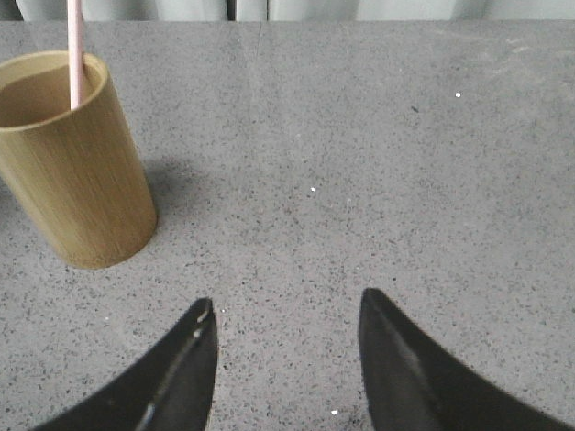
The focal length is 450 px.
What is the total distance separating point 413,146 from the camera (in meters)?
0.42

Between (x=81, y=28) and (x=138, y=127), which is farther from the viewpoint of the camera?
(x=138, y=127)

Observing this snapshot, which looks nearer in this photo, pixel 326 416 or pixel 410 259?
pixel 326 416

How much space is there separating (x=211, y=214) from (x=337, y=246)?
0.10 m

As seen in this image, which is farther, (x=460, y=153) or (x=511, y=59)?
(x=511, y=59)

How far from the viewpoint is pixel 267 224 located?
1.174 feet

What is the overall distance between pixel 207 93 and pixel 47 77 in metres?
0.21

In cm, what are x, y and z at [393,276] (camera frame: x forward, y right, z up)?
(32.5, 7.6, -4.3)

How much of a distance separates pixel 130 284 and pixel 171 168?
0.12 meters

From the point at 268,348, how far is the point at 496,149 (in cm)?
27.7

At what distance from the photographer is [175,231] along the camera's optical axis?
0.35 meters

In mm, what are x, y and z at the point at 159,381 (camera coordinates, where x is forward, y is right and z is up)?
(76, -21, -27)

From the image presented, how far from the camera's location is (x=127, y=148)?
0.943ft

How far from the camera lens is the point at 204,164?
40.5cm

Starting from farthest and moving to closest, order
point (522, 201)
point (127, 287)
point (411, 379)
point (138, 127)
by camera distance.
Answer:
point (138, 127), point (522, 201), point (127, 287), point (411, 379)

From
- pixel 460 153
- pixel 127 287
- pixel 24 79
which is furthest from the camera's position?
pixel 460 153

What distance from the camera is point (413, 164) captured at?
0.40 metres

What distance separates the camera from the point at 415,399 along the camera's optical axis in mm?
72

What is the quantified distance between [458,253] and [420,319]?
0.216 ft

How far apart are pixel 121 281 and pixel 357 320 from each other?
0.549ft

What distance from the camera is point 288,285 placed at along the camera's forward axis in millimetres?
321

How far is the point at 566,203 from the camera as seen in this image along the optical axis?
0.37 meters

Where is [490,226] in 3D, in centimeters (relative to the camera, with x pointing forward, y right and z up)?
(35.4, 15.7, -0.9)
